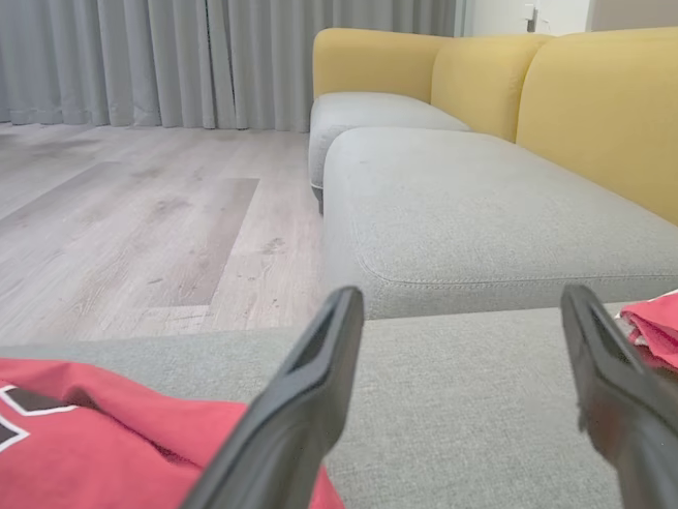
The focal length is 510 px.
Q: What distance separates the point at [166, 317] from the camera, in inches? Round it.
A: 47 inches
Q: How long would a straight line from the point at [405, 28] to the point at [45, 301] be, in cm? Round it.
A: 287 centimetres
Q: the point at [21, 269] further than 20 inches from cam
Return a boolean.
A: True
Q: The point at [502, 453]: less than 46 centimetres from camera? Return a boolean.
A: True
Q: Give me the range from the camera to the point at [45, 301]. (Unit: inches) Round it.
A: 50 inches
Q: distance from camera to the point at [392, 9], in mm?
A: 3345 millimetres
